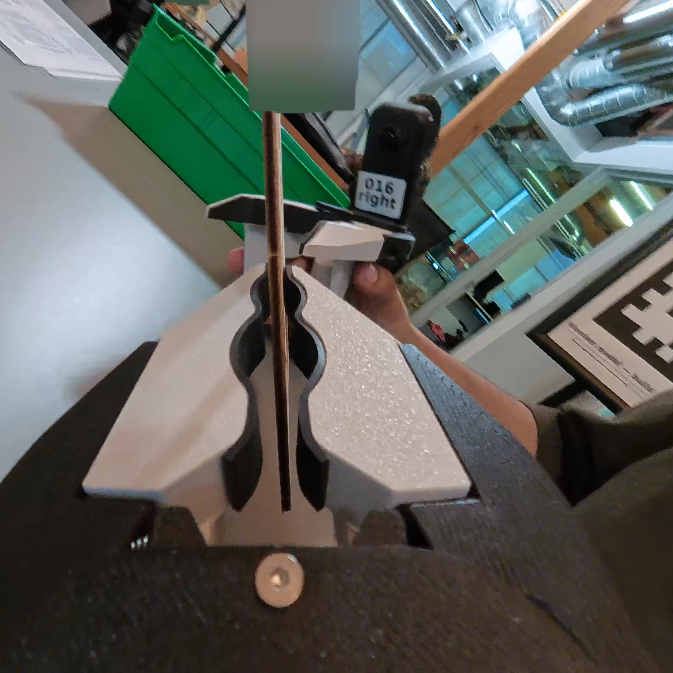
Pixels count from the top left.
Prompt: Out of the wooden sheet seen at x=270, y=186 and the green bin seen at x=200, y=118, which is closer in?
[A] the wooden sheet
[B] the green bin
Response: A

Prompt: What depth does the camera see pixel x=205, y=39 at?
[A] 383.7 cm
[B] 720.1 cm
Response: A

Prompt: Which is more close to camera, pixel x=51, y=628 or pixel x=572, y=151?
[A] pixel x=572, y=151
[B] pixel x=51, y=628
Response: B

